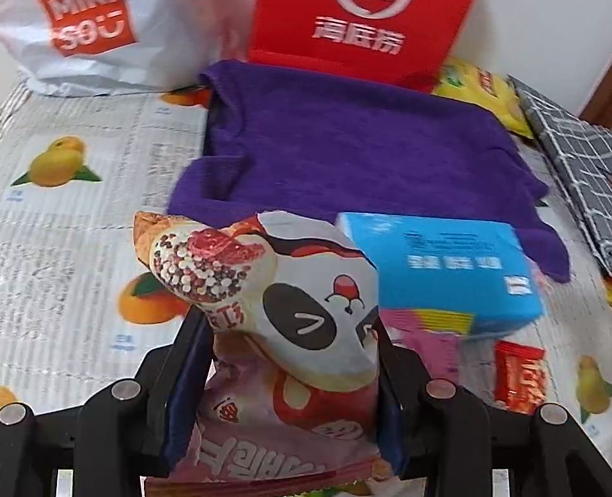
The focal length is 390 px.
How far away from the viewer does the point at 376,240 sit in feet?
0.832

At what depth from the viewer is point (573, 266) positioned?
374 millimetres

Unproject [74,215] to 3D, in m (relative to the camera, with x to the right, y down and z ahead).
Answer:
(-0.186, -0.024, 0.278)

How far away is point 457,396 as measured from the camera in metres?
0.075

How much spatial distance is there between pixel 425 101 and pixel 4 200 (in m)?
0.462

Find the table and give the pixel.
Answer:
(33, 282)

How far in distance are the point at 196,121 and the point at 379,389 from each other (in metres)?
0.353

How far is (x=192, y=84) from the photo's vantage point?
1.303 ft

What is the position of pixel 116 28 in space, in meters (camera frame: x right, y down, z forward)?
(-0.176, -0.204, 0.295)

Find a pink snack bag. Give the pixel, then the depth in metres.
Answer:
[281,347], 0.077 metres

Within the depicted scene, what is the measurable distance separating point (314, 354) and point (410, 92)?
0.424m

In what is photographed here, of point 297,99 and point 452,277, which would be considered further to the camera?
point 297,99

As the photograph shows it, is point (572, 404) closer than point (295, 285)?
No

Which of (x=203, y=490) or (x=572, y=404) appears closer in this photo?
(x=203, y=490)

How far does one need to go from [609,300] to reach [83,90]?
641 millimetres

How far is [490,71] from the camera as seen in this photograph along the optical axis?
0.550m

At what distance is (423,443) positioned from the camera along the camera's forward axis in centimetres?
6.8

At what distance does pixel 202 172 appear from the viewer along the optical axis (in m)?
0.285

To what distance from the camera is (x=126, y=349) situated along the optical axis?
0.234 metres
